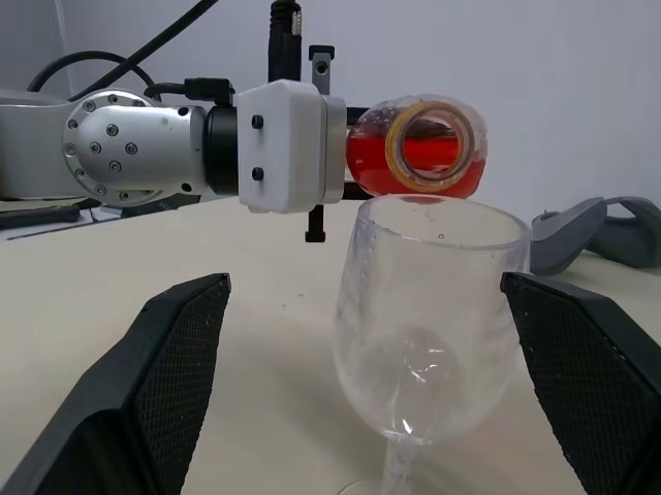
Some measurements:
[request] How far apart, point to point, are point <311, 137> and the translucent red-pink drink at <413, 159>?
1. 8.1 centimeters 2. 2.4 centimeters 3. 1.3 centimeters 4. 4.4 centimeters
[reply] 4.
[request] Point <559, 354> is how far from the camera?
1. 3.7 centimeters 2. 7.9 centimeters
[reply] 2.
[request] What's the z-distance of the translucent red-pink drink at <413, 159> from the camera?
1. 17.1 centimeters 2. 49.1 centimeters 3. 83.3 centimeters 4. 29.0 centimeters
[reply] 1.
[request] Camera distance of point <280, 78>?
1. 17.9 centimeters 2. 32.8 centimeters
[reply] 1.
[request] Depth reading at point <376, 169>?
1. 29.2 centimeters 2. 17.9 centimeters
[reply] 2.
